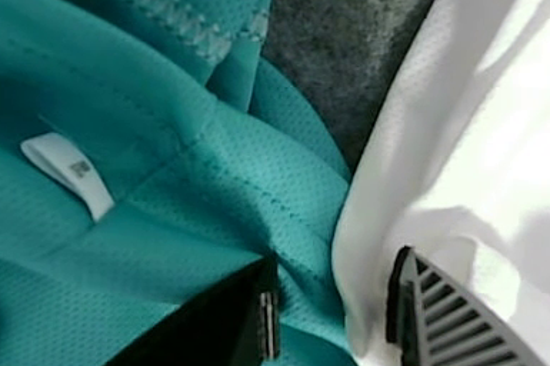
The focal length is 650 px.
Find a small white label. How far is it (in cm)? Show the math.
Pixel: (50, 153)
Opposite edges: (35, 137), (111, 207)
Apparent size = √((111 − 35)² + (207 − 137)²) = 103 px
Actual size ≈ 1.7 cm
Depth = focal length × actual size ÷ apparent size = 650 × 1.7 ÷ 103 = 10.7 cm
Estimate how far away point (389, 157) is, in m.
0.12
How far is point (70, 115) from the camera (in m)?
0.11
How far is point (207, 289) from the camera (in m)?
0.12
